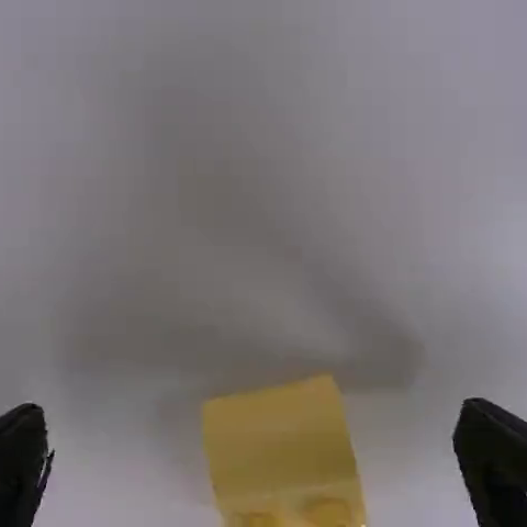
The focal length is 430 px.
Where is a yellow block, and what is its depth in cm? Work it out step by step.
Pixel: (279, 452)
Opposite edges: (212, 478), (351, 448)
Size in pixels = sqrt((351 - 212)^2 + (478 - 448)^2) = 142 px
True size: about 3.1 cm
Depth = focal length * true size / size in pixels = 430 * 3.1 / 142 = 9.4 cm
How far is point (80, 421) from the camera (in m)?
0.11
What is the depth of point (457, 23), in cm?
7.4
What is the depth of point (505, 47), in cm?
7.7
